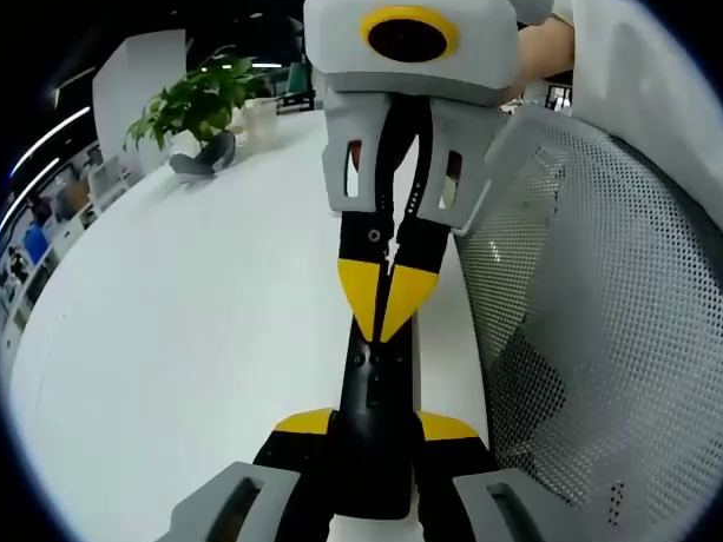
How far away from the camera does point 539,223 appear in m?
0.158

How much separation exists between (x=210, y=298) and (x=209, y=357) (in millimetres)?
62

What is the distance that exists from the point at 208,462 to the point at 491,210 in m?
0.303

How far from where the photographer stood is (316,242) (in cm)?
24.1

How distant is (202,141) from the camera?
0.462 metres

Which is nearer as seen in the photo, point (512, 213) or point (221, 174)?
point (512, 213)

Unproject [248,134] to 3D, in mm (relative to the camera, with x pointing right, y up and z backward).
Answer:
(-284, 341, -507)

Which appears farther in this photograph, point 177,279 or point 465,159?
point 177,279

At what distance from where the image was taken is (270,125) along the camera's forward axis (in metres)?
0.508

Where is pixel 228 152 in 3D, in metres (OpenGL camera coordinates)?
(-0.309, 0.276, -0.468)

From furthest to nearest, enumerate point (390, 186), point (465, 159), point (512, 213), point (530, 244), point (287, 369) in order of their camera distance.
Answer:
point (512, 213), point (530, 244), point (287, 369), point (390, 186), point (465, 159)

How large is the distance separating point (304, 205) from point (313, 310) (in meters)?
0.169

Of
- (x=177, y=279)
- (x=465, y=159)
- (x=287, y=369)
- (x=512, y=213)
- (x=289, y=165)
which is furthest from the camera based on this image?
(x=289, y=165)

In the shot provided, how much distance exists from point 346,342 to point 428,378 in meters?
0.058

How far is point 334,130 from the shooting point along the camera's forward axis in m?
0.108

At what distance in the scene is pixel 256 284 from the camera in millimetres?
203

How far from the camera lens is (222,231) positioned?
0.901ft

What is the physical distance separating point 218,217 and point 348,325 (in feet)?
0.863

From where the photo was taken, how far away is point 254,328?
170 millimetres

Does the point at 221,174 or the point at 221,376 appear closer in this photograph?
the point at 221,376

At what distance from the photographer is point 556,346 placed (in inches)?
4.92

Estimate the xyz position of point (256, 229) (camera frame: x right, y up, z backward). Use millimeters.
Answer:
(-122, 50, -270)

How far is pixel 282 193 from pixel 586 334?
0.375m
